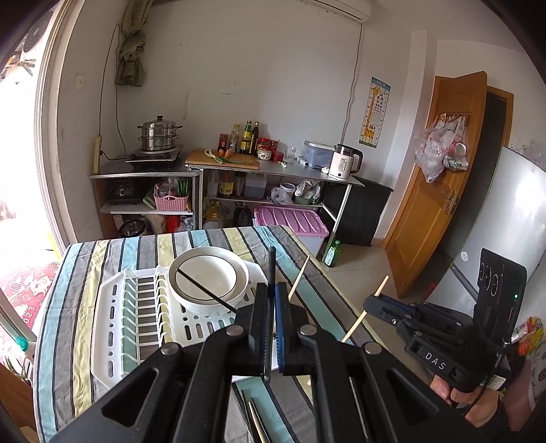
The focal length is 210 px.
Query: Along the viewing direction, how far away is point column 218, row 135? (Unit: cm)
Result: approx. 142.2 cm
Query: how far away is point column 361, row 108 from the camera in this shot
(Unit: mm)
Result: approx. 1483 mm
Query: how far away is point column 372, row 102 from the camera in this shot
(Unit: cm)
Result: approx. 146.0 cm
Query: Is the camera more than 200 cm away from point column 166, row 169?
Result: no
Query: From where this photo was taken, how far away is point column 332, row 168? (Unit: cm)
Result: approx. 134.6 cm
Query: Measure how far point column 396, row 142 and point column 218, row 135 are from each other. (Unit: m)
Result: approx. 1.654 m
